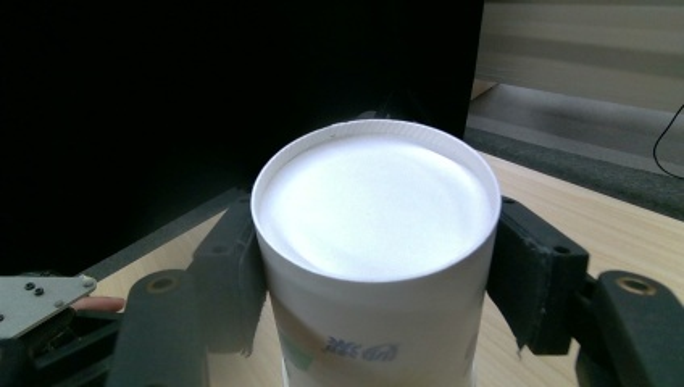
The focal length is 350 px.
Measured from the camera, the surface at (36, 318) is 20.2 cm away.
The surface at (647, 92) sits 124.4 cm from the camera.
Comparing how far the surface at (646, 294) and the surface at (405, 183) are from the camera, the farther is the surface at (405, 183).
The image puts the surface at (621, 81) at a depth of 128.5 cm.
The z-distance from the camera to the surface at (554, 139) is 163.0 cm.
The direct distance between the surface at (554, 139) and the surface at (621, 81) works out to 38.3 cm.
